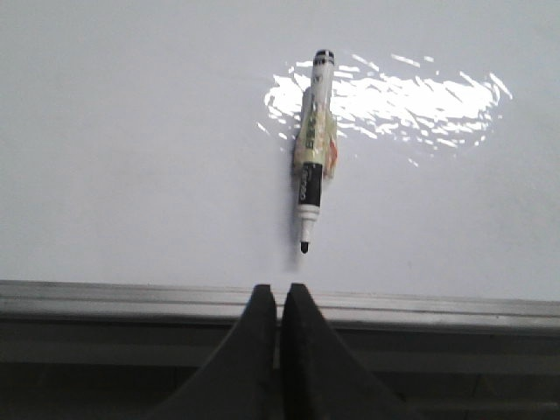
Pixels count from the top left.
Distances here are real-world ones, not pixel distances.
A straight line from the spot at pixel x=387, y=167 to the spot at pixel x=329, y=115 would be 5.8 cm long.
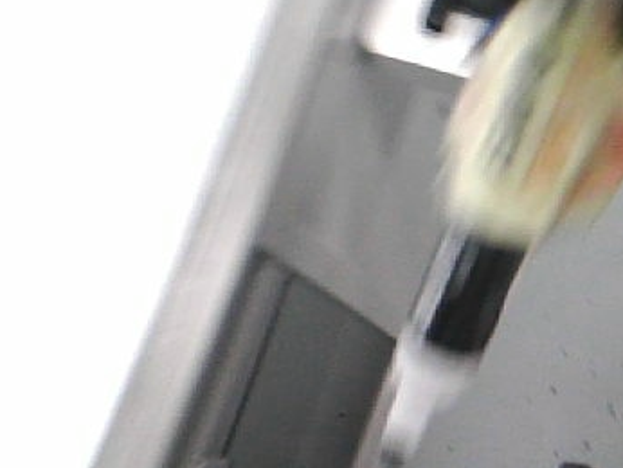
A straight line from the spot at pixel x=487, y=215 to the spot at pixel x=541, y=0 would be 3.3 cm long.
